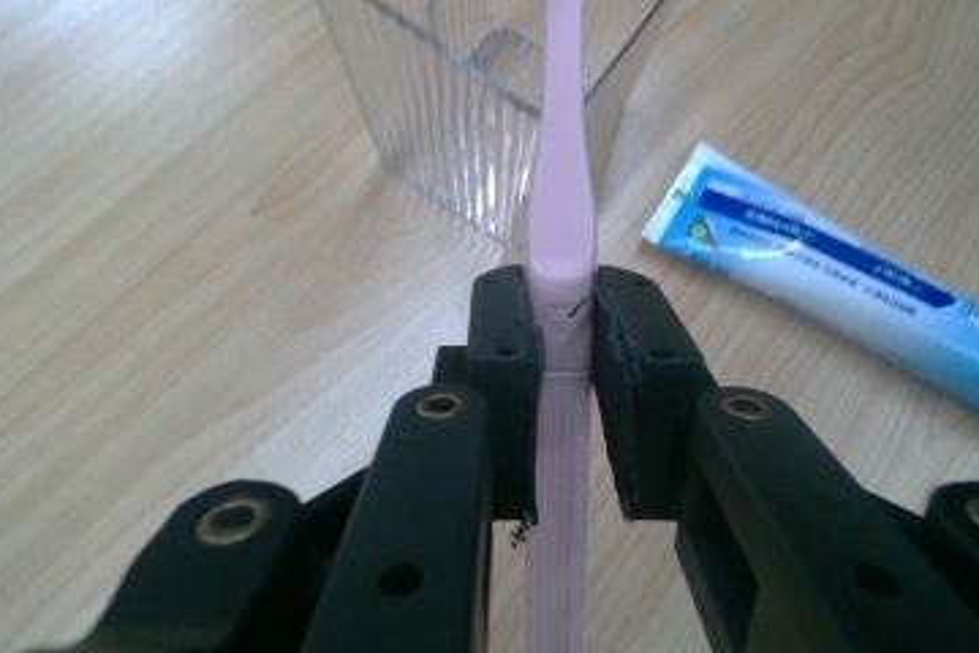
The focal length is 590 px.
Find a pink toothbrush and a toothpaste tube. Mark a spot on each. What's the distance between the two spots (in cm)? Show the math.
Pink toothbrush: pixel (558, 259), depth ~ 9.6 cm
Toothpaste tube: pixel (727, 224), depth ~ 25.9 cm
Gap in the image plane ~ 9.1 cm
Depth gap = 25.9 - 9.6 = 16.3 cm
Straight-line distance = sqrt(gap in the image plane**2 + depth gap**2) = sqrt(9.1**2 + 16.3**2) = 18.7 cm
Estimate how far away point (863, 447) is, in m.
0.251
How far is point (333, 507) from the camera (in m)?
0.070
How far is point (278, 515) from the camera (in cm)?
6.1
